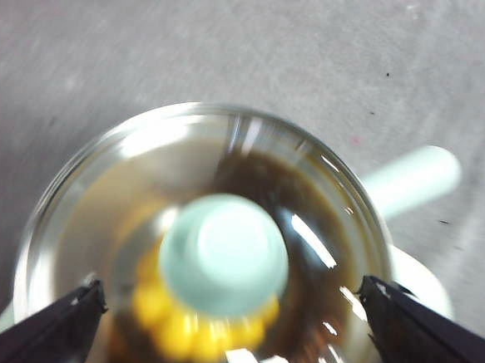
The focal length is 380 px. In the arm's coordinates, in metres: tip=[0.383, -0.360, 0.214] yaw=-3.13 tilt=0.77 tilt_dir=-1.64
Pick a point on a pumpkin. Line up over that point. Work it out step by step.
Pumpkin: pixel (186, 325)
Spot straight below the gripper: (234, 293)
Error right in the image ≈ -0.017 m
Error up in the image ≈ -0.008 m
Image right, in the arm's axes = (cos(yaw), sin(yaw)) = (cos(-3.13), sin(-3.13)) = (-1.000, -0.012)
Image up, in the arm's axes = (-sin(yaw), cos(yaw)) = (0.012, -1.000)
Move = error right × image right + error up × image up = -0.017 × (-1.000, -0.012) + (-0.008) × (0.012, -1.000) = (0.017, 0.008) m
Goal = tip + move = (0.383, -0.360) + (0.017, 0.008) = (0.400, -0.352) m
Distance to move = √(0.017² + 0.008²) = 0.019 m
Already lined up (within 0.02 m)? 0.019 < 0.02, so yes
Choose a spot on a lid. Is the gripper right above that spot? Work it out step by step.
Lid: pixel (203, 250)
Spot straight below the gripper: (234, 293)
Error right in the image ≈ -0.011 m
Error up in the image ≈ 0.012 m
Image right, in the arm's axes = (cos(yaw), sin(yaw)) = (cos(-3.13), sin(-3.13)) = (-1.000, -0.012)
Image up, in the arm's axes = (-sin(yaw), cos(yaw)) = (0.012, -1.000)
Move = error right × image right + error up × image up = -0.011 × (-1.000, -0.012) + 0.012 × (0.012, -1.000) = (0.011, -0.012) m
Goal = tip + move = (0.383, -0.360) + (0.011, -0.012) = (0.394, -0.372) m
Distance to move = √(0.011² + (-0.012)²) = 0.016 m
Lined up (within 0.02 m)? 0.016 < 0.02, so yes
